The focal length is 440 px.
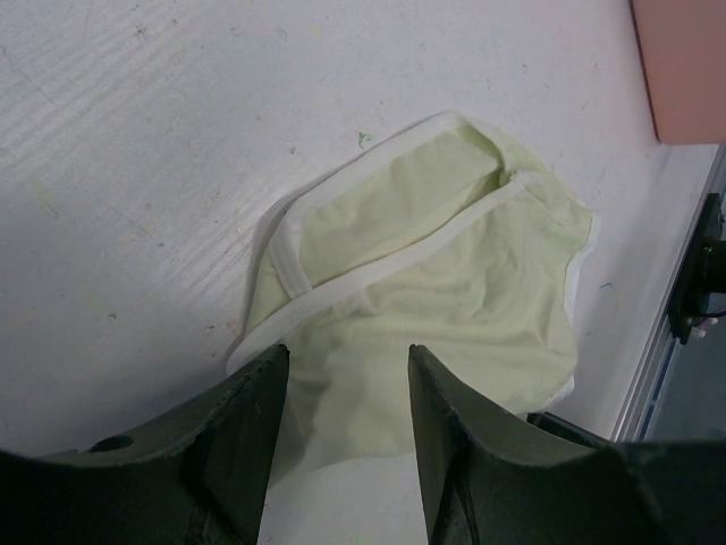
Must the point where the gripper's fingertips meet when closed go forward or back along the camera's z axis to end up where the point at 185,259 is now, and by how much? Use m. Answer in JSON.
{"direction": "back", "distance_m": 0.023}

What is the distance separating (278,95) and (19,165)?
0.237 feet

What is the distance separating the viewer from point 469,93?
205mm

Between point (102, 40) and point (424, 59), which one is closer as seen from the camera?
point (102, 40)

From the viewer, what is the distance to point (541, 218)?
257 mm

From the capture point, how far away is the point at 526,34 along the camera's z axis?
23.4cm

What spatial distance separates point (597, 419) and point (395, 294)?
0.286 metres

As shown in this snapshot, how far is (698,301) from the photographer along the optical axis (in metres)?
0.504

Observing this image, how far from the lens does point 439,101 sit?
0.628ft

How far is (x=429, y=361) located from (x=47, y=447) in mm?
99

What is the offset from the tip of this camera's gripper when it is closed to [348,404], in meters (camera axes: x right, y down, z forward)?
(0.000, 0.026, 0.024)

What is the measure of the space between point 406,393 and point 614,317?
25.8 cm

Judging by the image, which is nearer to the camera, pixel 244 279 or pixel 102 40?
pixel 102 40

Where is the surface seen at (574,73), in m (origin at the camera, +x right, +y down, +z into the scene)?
(0.129, -0.128, 0.276)

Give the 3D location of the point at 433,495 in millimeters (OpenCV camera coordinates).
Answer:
(14, 47, 95)

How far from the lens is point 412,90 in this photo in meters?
0.180

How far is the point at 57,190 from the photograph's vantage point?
10.4 cm

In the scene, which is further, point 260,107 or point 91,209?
point 260,107

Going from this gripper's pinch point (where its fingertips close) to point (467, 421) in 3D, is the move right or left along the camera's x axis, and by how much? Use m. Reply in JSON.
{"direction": "right", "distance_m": 0.026}

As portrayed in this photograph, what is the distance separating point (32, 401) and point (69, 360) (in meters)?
0.012

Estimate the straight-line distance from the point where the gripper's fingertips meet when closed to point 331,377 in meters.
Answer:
0.023

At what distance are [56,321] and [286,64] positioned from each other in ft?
0.325

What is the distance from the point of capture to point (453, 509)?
0.075m

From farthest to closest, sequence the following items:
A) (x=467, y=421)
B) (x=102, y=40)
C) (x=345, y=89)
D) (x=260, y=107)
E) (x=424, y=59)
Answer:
(x=424, y=59), (x=345, y=89), (x=260, y=107), (x=102, y=40), (x=467, y=421)

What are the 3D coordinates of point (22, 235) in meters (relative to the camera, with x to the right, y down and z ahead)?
(-0.080, -0.009, 0.100)

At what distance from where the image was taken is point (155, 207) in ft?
0.390

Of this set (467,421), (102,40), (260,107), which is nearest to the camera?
(467,421)
